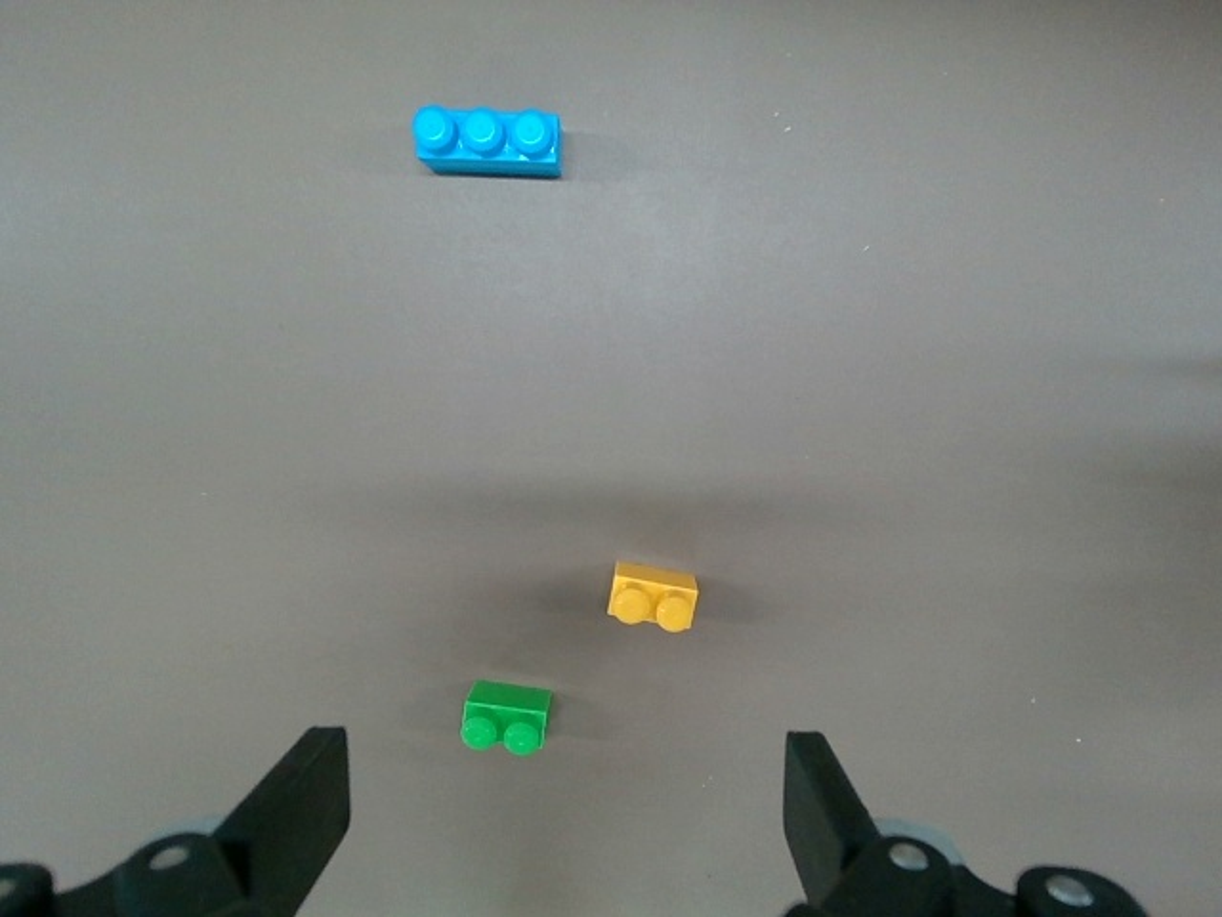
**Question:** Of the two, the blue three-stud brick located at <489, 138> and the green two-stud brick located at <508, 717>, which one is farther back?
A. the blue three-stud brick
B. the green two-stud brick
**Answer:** B

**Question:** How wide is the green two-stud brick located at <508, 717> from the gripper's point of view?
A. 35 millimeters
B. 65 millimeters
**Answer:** B

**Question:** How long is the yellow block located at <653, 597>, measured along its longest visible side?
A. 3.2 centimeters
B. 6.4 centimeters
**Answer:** B

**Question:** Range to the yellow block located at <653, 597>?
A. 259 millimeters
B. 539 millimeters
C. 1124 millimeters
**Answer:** B

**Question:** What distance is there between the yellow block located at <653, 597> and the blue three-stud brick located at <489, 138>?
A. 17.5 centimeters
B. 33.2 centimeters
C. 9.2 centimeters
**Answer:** B

